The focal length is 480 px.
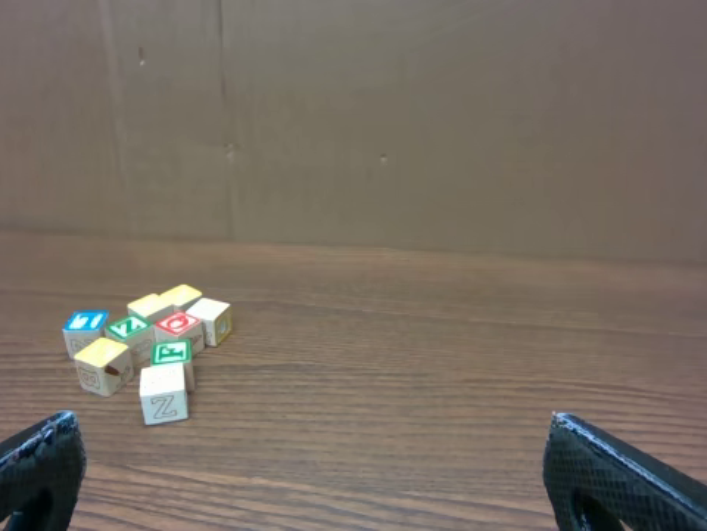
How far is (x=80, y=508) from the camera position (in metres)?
0.27

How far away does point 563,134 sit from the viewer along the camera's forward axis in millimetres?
570

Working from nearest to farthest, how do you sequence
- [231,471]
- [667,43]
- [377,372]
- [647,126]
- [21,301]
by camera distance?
[231,471] → [377,372] → [21,301] → [667,43] → [647,126]

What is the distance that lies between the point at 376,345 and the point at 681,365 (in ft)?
0.87

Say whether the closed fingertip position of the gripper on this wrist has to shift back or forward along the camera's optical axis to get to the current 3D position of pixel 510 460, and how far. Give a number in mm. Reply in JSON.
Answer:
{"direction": "forward", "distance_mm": 236}

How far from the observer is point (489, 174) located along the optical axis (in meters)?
0.59

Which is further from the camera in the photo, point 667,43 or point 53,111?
point 53,111

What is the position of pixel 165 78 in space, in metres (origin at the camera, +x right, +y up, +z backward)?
(-0.227, 0.225, -0.557)

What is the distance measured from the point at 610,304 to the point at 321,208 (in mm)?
346

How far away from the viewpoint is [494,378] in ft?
1.34

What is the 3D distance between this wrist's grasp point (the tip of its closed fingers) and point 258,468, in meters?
0.24

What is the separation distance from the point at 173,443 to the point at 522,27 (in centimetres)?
52.5

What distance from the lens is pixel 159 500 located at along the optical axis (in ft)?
0.92

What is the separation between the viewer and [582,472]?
8.6 cm

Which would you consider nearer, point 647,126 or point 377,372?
point 377,372

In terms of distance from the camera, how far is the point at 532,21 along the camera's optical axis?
52.1 cm

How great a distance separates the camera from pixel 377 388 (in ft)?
1.27

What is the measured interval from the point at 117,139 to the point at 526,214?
1.732ft

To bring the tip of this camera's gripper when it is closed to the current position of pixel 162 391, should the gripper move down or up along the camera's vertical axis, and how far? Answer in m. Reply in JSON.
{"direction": "down", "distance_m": 0.054}

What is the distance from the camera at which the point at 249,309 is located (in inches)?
19.09

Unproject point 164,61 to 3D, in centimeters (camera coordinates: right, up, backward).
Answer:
(-22.5, 24.3, -54.8)

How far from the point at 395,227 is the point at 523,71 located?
22.8cm

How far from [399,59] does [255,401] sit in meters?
0.40

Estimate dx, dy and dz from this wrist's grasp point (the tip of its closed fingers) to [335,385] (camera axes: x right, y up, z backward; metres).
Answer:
(-0.007, -0.062, -0.292)

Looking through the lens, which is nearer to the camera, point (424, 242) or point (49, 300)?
point (49, 300)

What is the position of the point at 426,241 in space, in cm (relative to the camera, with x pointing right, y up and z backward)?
(9.3, 3.2, -63.2)

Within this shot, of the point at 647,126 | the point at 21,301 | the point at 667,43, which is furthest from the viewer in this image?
the point at 647,126
